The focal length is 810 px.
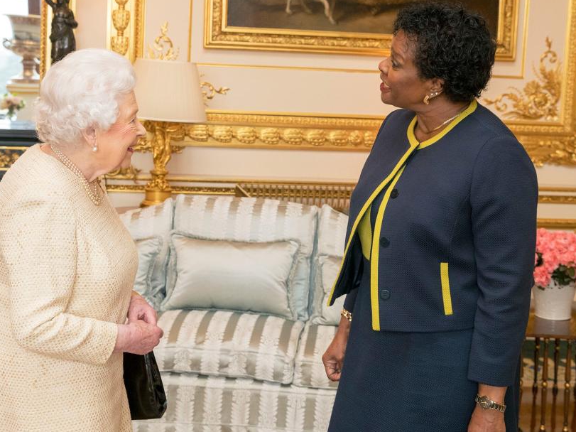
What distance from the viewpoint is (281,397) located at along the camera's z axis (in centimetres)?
358

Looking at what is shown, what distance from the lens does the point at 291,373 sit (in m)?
3.59

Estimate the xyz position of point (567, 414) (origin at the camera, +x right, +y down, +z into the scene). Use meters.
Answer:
(1.29, 0.92, 3.72)

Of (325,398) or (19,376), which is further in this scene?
(325,398)

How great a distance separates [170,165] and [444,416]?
4127 mm

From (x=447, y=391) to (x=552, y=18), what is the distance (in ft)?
15.1

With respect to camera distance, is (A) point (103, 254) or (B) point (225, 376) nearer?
(A) point (103, 254)

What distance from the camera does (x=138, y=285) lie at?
13.4ft

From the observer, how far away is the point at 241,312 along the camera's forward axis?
402cm

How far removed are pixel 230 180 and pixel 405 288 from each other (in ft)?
12.8

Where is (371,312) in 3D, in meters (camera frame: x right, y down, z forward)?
(0.21, 0.25, 2.09)

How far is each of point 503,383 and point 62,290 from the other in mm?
1026

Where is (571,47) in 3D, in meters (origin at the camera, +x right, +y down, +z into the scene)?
(2.07, -1.23, 5.90)

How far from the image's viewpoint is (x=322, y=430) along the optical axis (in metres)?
3.59

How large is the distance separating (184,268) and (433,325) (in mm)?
2211

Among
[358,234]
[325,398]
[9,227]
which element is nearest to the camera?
[9,227]

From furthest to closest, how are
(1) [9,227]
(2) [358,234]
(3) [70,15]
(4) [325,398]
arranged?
(3) [70,15], (4) [325,398], (2) [358,234], (1) [9,227]

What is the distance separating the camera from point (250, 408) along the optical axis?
142 inches

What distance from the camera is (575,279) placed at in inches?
150

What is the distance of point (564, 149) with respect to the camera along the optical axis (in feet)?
19.5

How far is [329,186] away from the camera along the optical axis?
19.1ft

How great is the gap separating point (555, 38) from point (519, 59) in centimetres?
31

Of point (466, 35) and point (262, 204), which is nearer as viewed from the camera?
point (466, 35)
